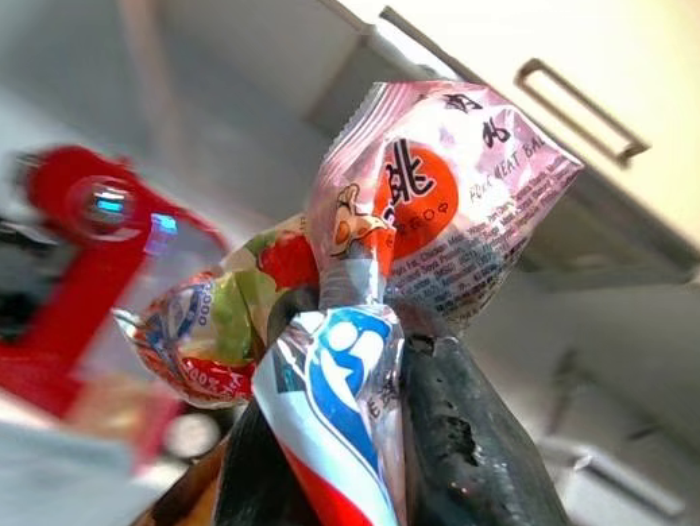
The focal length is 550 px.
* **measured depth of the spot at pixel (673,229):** 0.702 meters
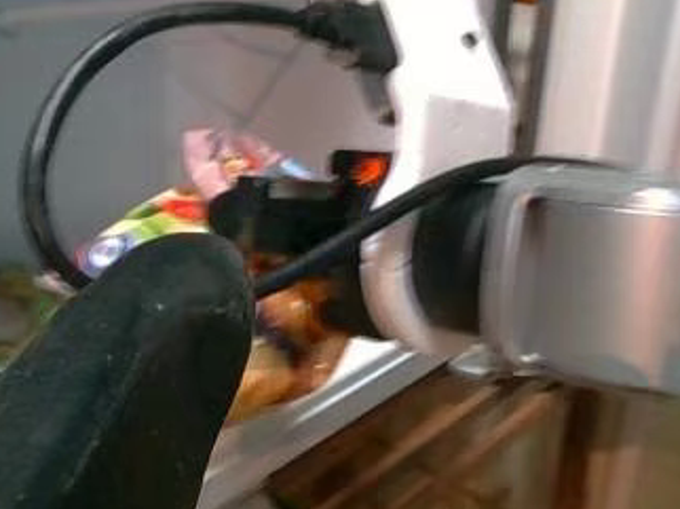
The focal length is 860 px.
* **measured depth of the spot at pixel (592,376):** 0.218 meters
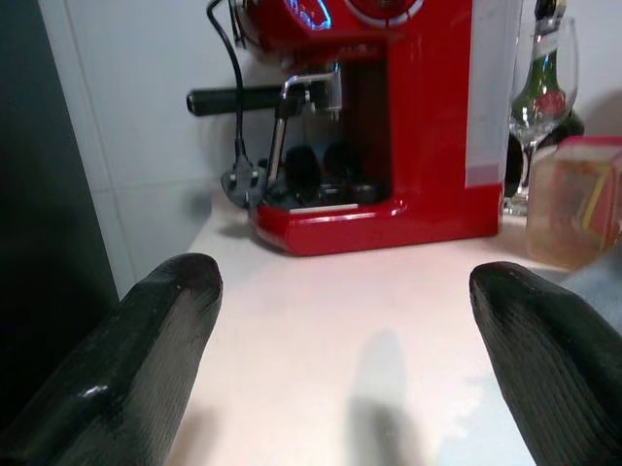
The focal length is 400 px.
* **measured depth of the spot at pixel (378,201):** 0.377 meters
